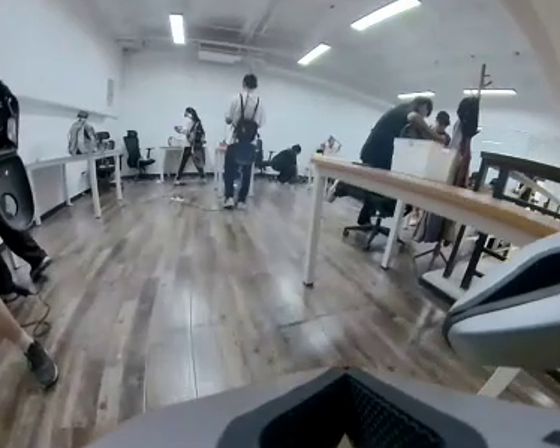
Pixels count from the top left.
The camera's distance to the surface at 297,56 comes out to 5.27 m.
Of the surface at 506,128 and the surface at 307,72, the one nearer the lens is the surface at 506,128.
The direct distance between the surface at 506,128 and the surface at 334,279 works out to 6.04 m.
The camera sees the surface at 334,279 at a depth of 1.50 m.
